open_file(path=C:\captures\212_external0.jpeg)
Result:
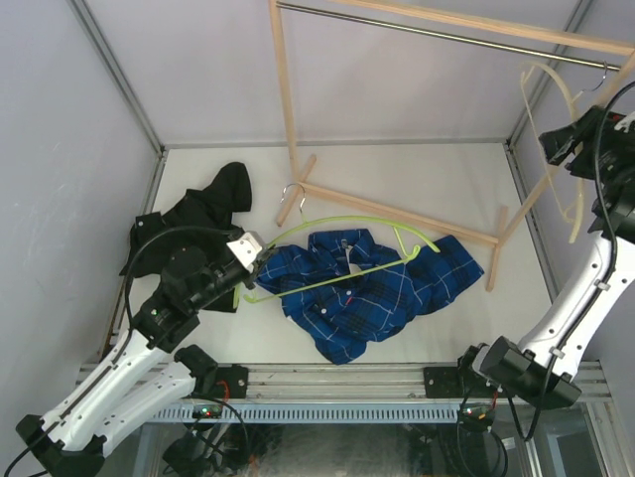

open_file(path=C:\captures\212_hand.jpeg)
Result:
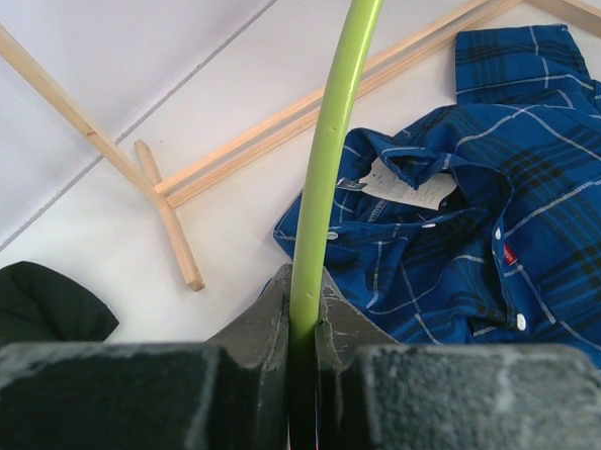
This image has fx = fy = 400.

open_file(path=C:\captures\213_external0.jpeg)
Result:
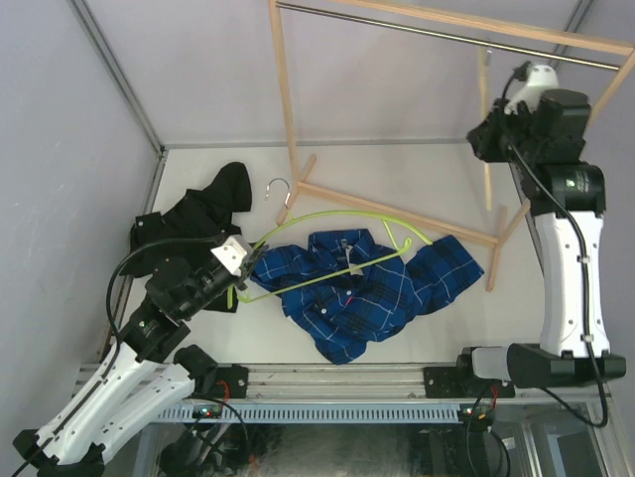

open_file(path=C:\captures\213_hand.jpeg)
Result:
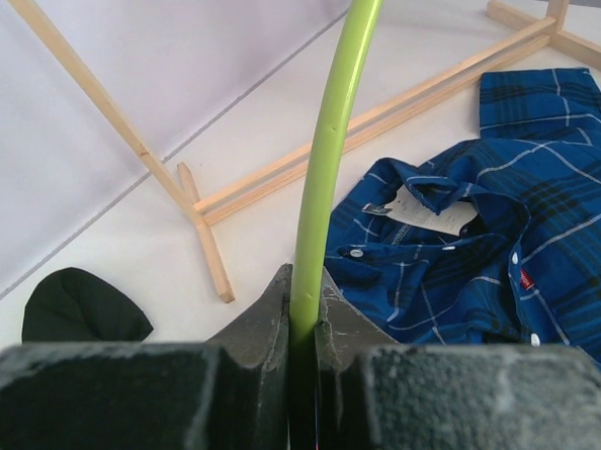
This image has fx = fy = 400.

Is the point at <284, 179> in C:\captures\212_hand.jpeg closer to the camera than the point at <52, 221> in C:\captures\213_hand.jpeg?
yes
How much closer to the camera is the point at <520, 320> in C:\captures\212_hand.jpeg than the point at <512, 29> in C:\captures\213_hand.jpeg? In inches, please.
14.2 inches
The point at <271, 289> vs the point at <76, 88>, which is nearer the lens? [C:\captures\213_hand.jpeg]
the point at <271, 289>
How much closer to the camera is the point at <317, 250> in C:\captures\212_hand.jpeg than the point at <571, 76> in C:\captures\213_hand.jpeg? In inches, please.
16.8 inches
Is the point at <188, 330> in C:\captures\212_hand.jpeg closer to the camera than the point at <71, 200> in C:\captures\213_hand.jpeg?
yes
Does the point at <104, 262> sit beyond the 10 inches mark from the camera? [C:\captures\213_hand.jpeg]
yes
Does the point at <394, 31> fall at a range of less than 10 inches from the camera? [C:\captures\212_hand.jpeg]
no
